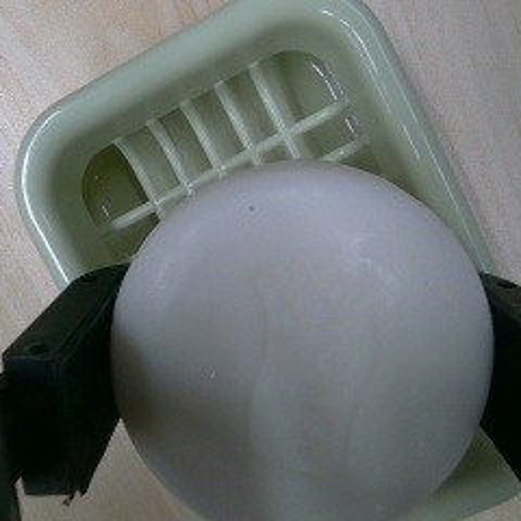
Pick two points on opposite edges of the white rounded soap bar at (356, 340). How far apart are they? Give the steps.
Actual size: about 5.9 cm
Edges: (113, 340), (491, 340)
Apparent size = 491 - 113 = 378 px
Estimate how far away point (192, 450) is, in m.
0.071
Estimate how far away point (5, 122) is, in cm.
13.1
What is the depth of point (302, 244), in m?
0.067
